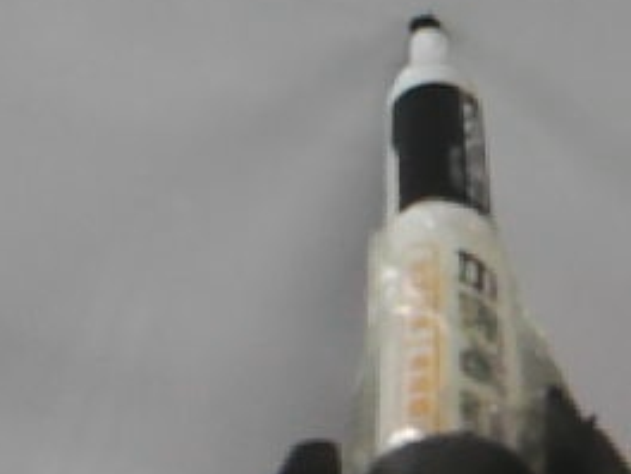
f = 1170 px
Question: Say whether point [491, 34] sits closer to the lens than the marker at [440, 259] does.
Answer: nope

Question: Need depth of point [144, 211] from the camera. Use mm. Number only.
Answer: 216

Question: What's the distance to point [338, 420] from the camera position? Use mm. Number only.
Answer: 214

